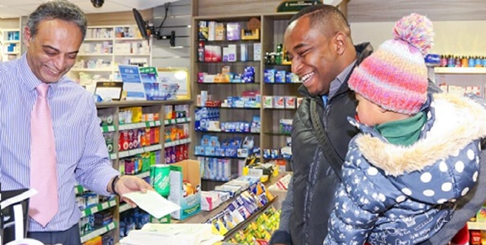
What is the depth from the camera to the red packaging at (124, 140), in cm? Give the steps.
Edge pixels: (123, 130), (123, 150)
Physical span parallel to the image plane ≈ 22.7 cm
Span in the image = 150 - 130 = 20 px
Focal length ≈ 470 px
Depth = focal length * physical span / span in the image = 470 * 22.7 / 20 = 533.5 cm
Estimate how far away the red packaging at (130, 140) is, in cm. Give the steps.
Edge pixels: (131, 129), (131, 148)
Physical span parallel to the image plane ≈ 22.7 cm
Span in the image = 148 - 129 = 19 px
Depth = focal length * physical span / span in the image = 470 * 22.7 / 19 = 561.5 cm
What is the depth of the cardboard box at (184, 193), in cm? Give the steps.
Edge pixels: (184, 159), (184, 219)
Physical span parallel to the image plane ≈ 37.3 cm
Span in the image = 219 - 159 = 60 px
Depth = focal length * physical span / span in the image = 470 * 37.3 / 60 = 292.2 cm
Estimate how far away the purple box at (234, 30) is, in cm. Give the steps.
Edge pixels: (233, 22), (233, 40)
Physical span parallel to the image plane ≈ 28.6 cm
Span in the image = 40 - 22 = 18 px
Depth = focal length * physical span / span in the image = 470 * 28.6 / 18 = 746.8 cm
